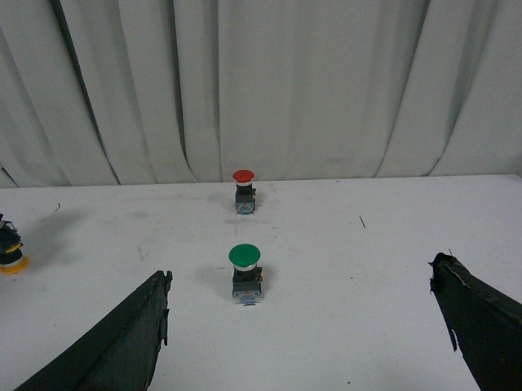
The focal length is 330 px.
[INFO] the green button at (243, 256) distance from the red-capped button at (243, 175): 21.7 cm
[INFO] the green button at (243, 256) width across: 3.7 cm
